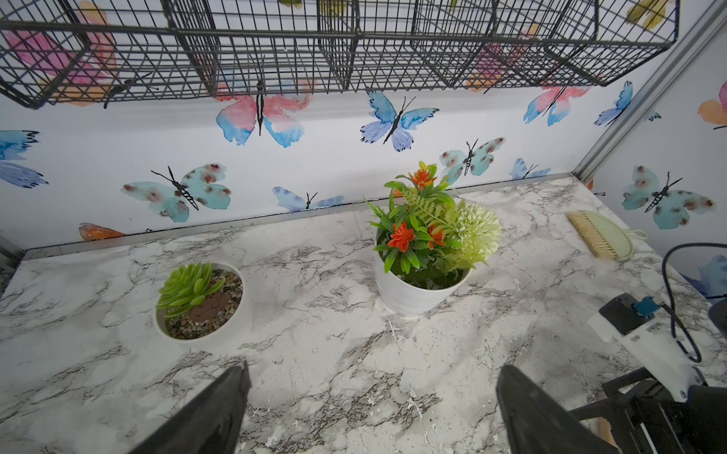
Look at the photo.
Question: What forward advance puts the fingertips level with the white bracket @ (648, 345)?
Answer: 4.3 in

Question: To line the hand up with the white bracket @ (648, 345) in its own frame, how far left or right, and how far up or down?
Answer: 10.7 in to the right, then 4.5 in down

